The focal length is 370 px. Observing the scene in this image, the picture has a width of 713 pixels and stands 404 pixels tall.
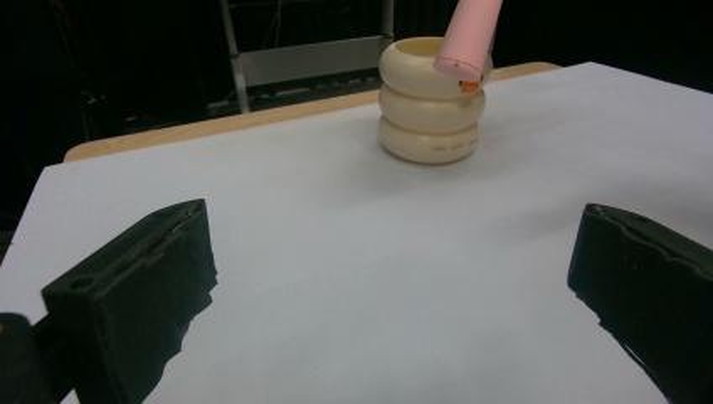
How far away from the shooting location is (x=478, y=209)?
30.0cm

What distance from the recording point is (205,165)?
1.194ft

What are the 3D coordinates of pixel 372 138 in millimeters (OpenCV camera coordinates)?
(18, -71, 406)

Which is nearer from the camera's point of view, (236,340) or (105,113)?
(236,340)

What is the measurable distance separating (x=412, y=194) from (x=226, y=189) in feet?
0.549

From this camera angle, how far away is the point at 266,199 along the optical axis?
31.6cm

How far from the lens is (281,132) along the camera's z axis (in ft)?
1.389

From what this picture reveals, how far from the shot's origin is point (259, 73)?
170.5 centimetres

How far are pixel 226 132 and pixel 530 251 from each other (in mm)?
383

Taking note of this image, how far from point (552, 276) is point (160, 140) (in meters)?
0.449

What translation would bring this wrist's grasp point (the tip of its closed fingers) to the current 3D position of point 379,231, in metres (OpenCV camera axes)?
(0.008, 0.015, 0.166)

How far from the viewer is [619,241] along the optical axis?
2.86 inches

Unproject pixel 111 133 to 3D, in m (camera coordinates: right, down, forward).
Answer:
(-1.063, -0.298, 1.574)

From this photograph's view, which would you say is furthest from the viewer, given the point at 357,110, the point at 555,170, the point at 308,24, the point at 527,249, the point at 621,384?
the point at 308,24

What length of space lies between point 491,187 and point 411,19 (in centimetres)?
179.3

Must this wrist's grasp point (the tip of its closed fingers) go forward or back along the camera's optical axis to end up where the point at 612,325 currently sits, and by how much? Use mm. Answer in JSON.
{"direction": "back", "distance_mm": 38}

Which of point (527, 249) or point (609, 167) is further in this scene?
point (609, 167)

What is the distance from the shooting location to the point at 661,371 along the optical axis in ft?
0.217

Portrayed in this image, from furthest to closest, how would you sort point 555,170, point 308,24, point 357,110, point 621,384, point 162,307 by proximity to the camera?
point 308,24 → point 357,110 → point 555,170 → point 621,384 → point 162,307

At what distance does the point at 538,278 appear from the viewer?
0.784 ft

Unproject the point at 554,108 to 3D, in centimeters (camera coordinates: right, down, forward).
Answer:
(25.4, -12.1, 46.8)

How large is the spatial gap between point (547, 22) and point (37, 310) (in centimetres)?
134.5

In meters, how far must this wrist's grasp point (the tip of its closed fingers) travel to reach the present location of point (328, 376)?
0.114

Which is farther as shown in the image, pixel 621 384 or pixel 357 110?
pixel 357 110

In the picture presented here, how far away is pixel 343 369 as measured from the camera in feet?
0.628

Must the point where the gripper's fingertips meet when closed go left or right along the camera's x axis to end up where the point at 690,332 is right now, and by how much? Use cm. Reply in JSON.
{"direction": "right", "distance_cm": 4.7}

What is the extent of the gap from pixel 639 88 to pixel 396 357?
56.1 cm
